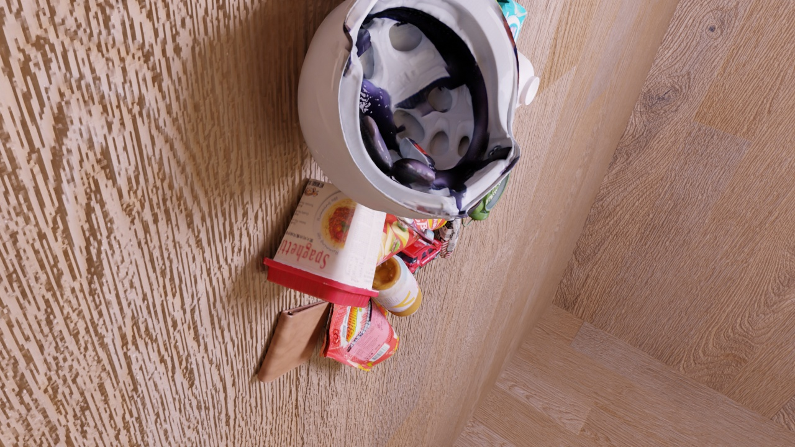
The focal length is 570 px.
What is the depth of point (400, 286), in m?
0.86
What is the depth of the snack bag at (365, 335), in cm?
89.1
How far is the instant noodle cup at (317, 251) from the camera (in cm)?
65.3
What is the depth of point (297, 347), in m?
0.77
